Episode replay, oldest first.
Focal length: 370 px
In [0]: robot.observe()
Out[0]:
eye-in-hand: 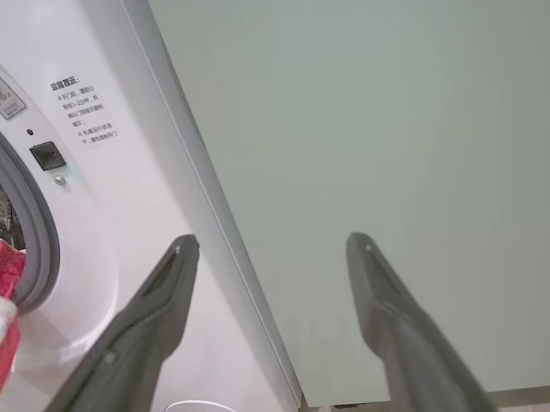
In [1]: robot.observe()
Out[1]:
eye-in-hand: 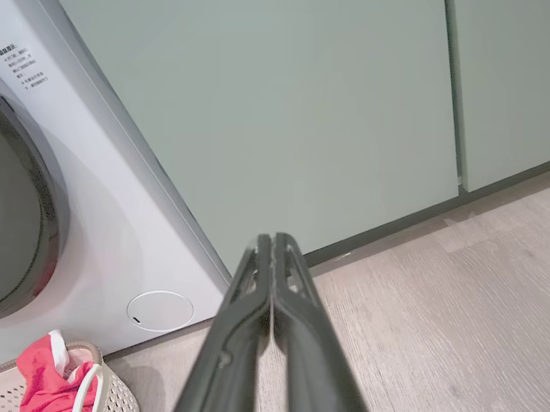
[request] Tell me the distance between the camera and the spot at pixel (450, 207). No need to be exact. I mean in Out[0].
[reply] 31 cm from the camera.
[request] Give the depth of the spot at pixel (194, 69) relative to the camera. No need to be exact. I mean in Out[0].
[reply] 26 cm from the camera.
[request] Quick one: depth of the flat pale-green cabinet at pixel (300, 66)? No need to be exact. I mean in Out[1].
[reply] Its depth is about 48 cm.
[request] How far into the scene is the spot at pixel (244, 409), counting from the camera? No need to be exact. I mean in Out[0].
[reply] 48 cm or so.
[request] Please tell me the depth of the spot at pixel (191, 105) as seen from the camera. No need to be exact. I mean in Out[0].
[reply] The spot at pixel (191, 105) sits about 27 cm away.
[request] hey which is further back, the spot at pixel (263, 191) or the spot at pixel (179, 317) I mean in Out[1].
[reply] The spot at pixel (179, 317) is the more distant one.
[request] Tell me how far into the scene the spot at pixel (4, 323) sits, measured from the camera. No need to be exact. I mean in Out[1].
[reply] It's about 62 cm away.
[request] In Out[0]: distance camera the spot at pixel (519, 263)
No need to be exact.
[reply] It's about 33 cm away.
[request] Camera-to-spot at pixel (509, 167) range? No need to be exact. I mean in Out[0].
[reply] The spot at pixel (509, 167) sits about 28 cm away.
